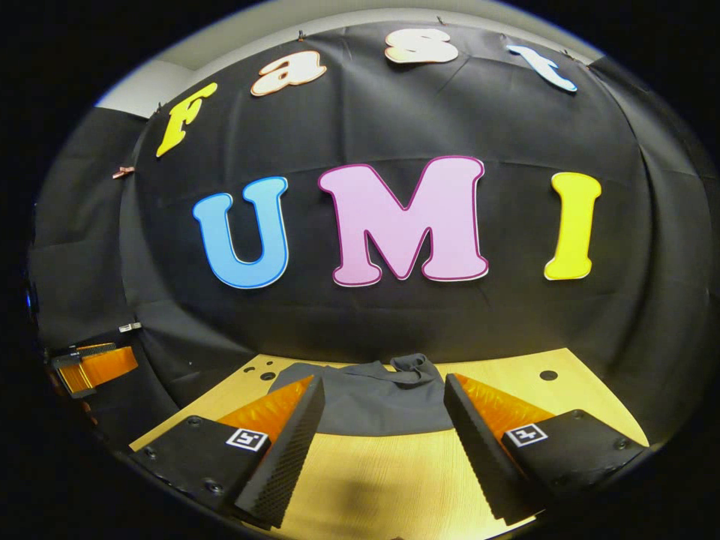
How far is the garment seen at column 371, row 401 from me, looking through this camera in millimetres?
521 millimetres

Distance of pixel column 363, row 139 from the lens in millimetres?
473 millimetres

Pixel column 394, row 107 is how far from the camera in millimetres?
435 millimetres

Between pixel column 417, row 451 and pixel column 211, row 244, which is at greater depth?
pixel column 211, row 244

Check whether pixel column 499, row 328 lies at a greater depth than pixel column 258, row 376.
no

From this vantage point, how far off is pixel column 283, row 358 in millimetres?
809 millimetres

